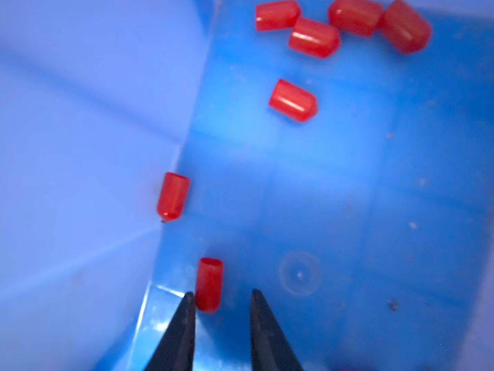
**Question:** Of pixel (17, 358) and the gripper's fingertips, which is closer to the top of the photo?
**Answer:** the gripper's fingertips

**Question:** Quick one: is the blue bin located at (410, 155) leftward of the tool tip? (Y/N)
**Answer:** N

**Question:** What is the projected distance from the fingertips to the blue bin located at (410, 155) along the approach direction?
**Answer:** 2.3 centimeters

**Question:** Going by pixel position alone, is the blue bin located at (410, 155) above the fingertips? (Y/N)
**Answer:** Y

